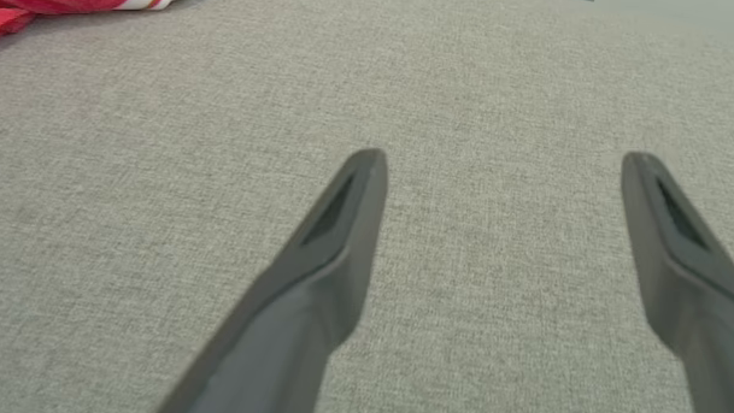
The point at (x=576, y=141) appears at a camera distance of 280 mm.
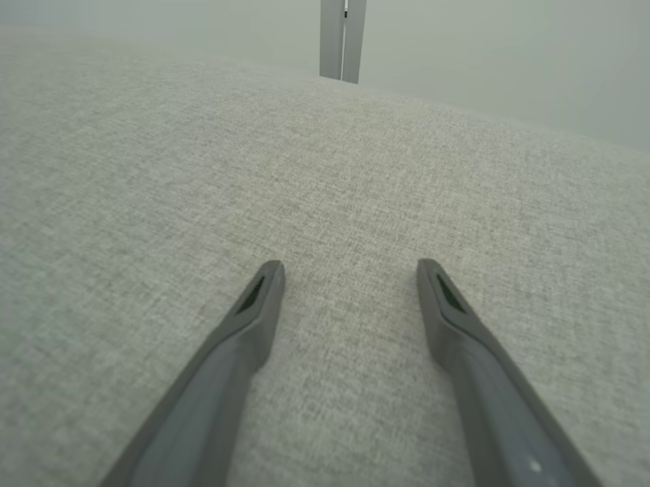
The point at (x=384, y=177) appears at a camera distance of 141 mm.
